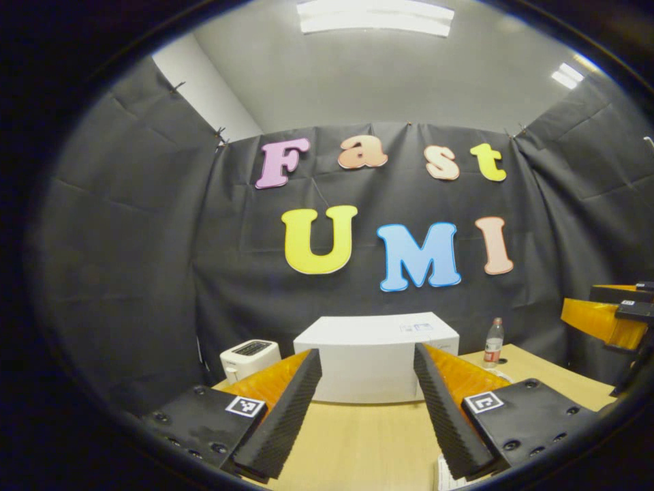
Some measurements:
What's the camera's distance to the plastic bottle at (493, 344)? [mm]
527
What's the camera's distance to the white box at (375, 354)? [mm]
474
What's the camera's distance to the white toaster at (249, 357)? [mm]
582
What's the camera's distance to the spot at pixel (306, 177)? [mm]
1107
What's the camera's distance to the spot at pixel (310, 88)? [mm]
1963
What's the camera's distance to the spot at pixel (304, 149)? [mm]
1180
